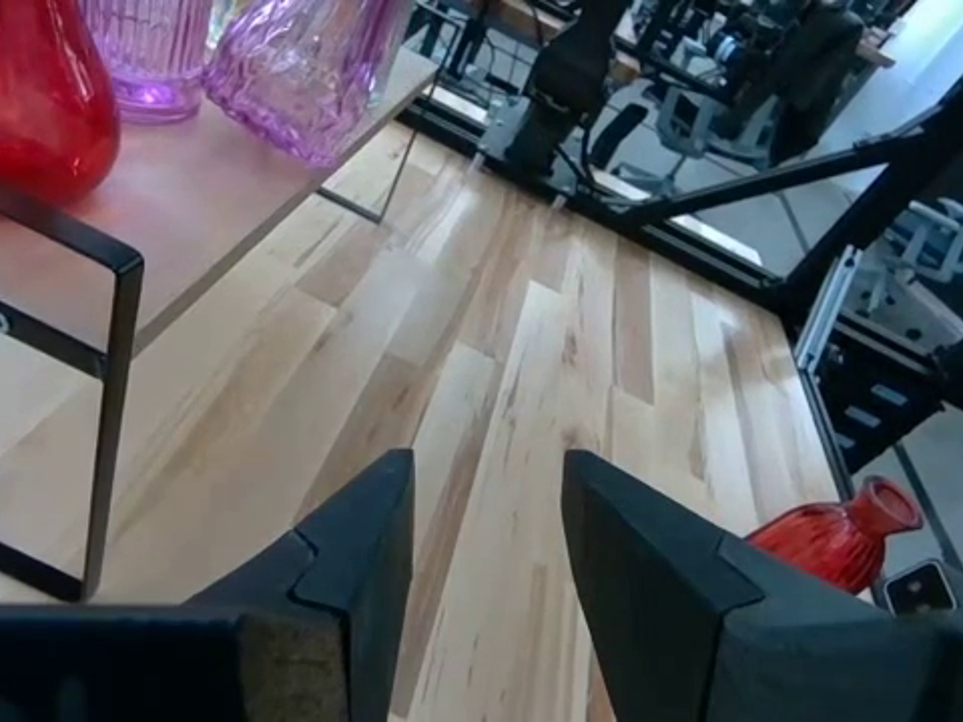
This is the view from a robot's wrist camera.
What's the forward offset of the black frame rail near (101, 362) from the fingertips along the tool axis, in centimetres? Use a full sentence.
The gripper's remaining advance to be level with the black frame rail near (101, 362) is 8.2 centimeters.
How far should the end effector advance along its axis to be level with the red vase near (823, 538), in centimetres? Use a full sentence.
In the pointing direction, the distance still to close between the jaws and the red vase near (823, 538) is 24.1 centimeters.
how do i move the hand so it points straight at the pink ribbed vase near (301, 61), left/right and up/down
In centimetres, please. Use a full sentence.
Centering the claw on the pink ribbed vase near (301, 61) means moving it 6.5 centimeters to the left and 8.2 centimeters up.
